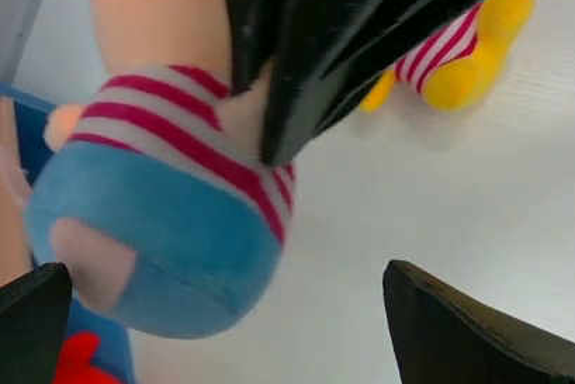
Would you agree or disagree that, from the camera's view, the yellow toy seen at [456, 65] is not on the gripper's right?
A) agree
B) disagree
Answer: B
In a right-to-left scan of the image, is the yellow toy seen at [456, 65] met before or after the midpoint?
A) before
B) after
Answer: A
